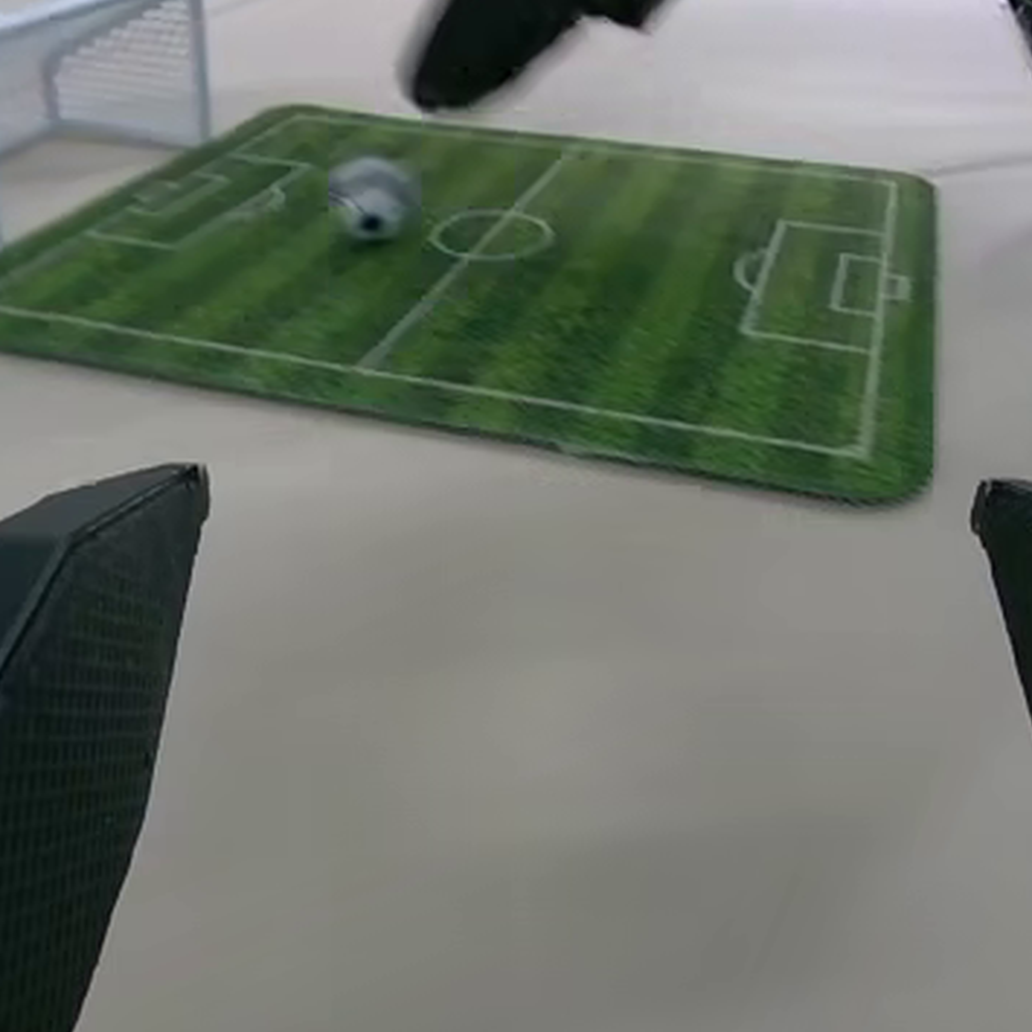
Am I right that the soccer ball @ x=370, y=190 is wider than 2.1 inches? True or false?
false
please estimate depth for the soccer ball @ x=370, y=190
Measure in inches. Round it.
Roughly 12 inches.
